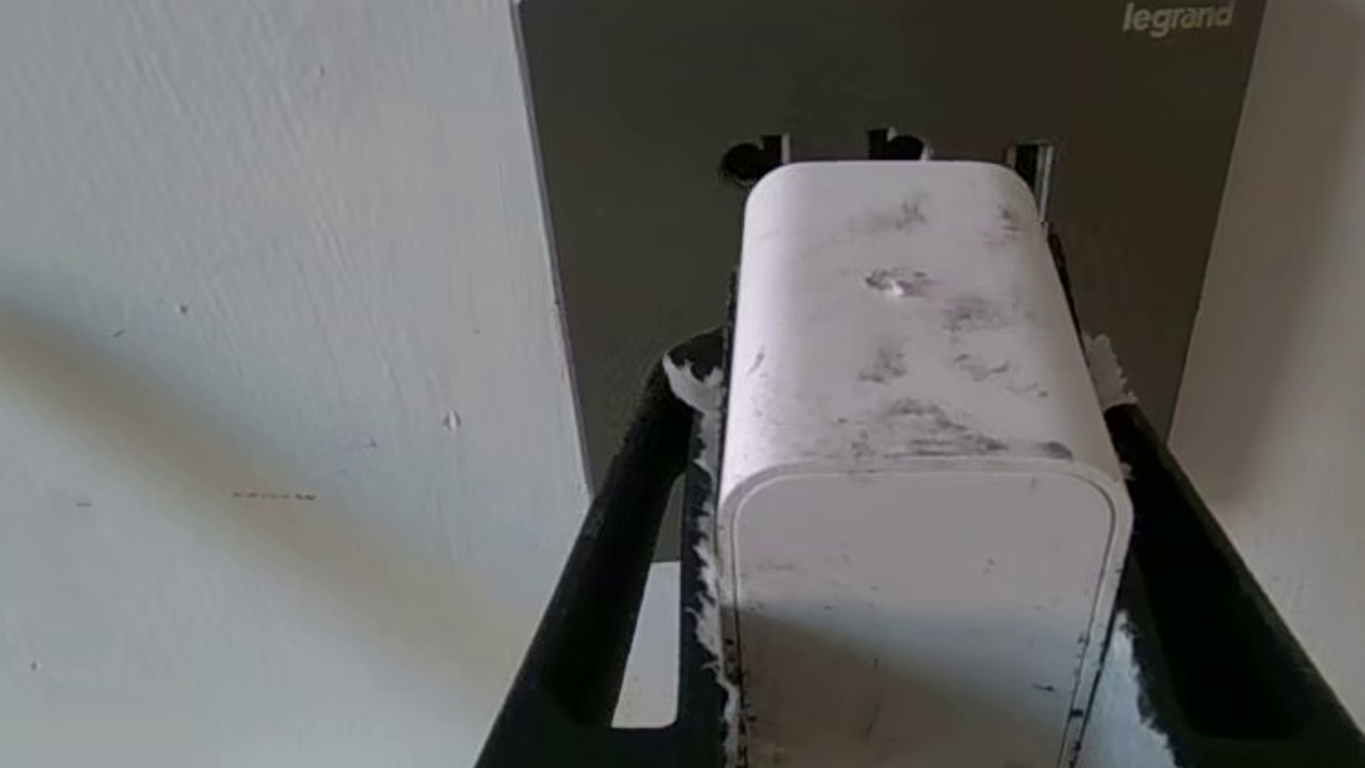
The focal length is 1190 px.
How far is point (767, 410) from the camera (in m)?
0.089
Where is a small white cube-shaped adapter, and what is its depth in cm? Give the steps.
Position in the image: (929, 514)
Endpoints: (717, 532), (1129, 532)
Span in pixels = 1129 - 717 = 412 px
Actual span ≈ 3.0 cm
Depth = focal length * actual span / span in pixels = 1190 * 3.0 / 412 = 8.7 cm
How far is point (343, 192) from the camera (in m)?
0.154
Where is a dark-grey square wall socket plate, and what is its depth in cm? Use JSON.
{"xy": [1058, 68], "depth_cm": 13.9}
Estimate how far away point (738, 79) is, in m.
0.138
